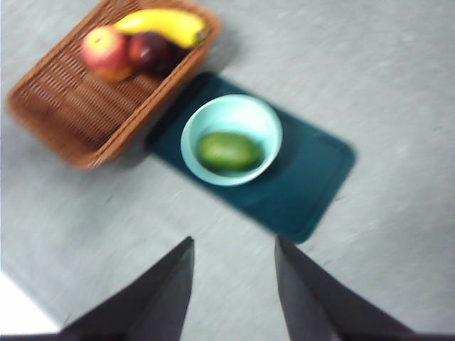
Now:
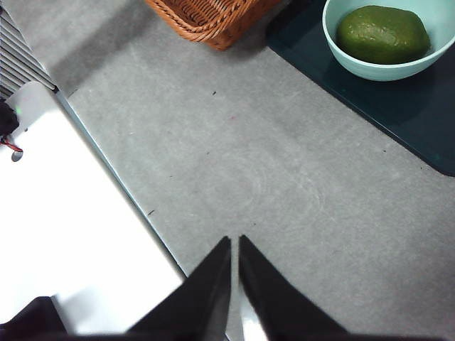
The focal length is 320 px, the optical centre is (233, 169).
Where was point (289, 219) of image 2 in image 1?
hidden
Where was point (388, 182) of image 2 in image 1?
[251, 257]
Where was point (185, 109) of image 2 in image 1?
[84, 218]
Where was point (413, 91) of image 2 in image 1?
[259, 184]
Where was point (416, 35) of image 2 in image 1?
[249, 152]
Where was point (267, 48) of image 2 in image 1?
[149, 156]
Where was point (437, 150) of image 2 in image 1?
[279, 229]
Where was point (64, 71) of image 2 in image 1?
out of view
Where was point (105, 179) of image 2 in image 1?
[18, 296]
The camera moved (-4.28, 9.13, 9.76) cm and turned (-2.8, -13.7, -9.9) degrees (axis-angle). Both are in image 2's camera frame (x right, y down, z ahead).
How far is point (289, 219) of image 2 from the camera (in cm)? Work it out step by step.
Match in image 1: hidden, so can't triangulate
Depth ≈ 31.2 cm
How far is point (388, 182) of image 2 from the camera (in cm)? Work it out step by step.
Match in image 1: (251, 257)
Lens distortion: small
Without the rotation = (251, 257) rotated by (2.8, 13.7, 9.9) degrees = (314, 252)
Disparity in x = 314 - 388 = -74 px
Pixels from centre = 314 - 233 = 81 px
Depth = (focal length * move right - pixels from centre * move ahead) / disparity = (320 * (-4.28) - 81 * 9.76) / (-74) = (-1369.6 - 790.56) / (-74) = -2160.16 / (-74) = 29.2 cm
